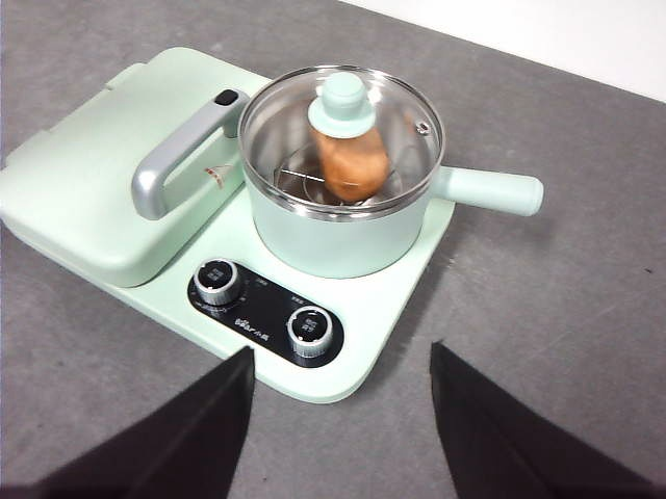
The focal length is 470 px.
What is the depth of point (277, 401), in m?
0.384
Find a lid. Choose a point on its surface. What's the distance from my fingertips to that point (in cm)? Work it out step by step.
Where the fingertips would meet: at (345, 360), depth ≈ 12.3 cm
Lid: at (343, 140), depth ≈ 34.8 cm
Ahead = object depth - fingertip depth = 34.8 - 12.3 = 22.5 cm
Right of the fingertips ≈ 0.1 cm
Down from the fingertips ≈ -10.9 cm
Straight-line distance = √(ahead² + right² + down²) = √(22.5² + 0.1² + (-10.9)²) = 25.0 cm
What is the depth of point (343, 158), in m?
0.357
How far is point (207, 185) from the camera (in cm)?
40.2
